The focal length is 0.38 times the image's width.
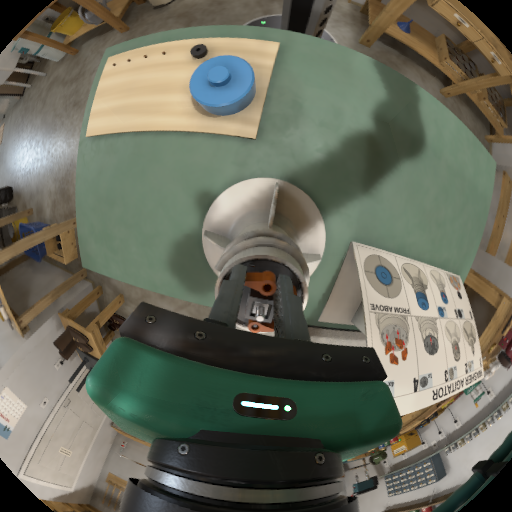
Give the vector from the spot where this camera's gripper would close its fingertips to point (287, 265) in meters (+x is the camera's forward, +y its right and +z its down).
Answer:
(0.005, 0.023, -0.012)

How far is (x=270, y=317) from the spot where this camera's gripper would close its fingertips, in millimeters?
37

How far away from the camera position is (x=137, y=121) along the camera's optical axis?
10.21 inches

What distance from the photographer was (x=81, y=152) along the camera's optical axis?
0.283 metres

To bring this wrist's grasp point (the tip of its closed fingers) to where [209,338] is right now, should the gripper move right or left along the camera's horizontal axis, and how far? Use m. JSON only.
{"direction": "left", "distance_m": 0.021}

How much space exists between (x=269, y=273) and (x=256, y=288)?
0.057ft

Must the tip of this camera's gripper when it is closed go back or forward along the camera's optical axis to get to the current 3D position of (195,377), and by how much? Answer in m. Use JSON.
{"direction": "back", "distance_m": 0.114}

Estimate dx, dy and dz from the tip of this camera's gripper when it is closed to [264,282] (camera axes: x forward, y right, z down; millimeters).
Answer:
(-10, 3, 1)

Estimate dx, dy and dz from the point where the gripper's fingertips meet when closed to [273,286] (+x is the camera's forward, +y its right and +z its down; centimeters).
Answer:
(-0.9, 1.0, 0.4)

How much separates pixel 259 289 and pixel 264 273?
1.5 centimetres

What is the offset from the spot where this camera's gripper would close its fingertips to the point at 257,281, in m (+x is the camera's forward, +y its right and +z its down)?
(-0.010, -0.003, 0.000)

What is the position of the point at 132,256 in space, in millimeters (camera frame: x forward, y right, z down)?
(374, -272, 1)

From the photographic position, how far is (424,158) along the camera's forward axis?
10.25 inches

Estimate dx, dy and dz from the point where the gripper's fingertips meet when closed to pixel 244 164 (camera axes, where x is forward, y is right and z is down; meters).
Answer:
(0.136, -0.023, -0.171)

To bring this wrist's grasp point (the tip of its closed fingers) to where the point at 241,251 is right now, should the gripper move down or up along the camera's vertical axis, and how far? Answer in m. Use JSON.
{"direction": "up", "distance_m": 0.024}

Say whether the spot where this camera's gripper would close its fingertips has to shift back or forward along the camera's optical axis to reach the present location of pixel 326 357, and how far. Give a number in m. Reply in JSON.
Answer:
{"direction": "back", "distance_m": 0.095}

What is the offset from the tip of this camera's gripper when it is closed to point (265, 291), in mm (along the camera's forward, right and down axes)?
(-7, 4, 9)

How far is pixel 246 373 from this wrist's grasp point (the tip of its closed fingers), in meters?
0.107

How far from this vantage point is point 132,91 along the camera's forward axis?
0.232 metres

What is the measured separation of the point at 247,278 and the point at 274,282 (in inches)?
0.87
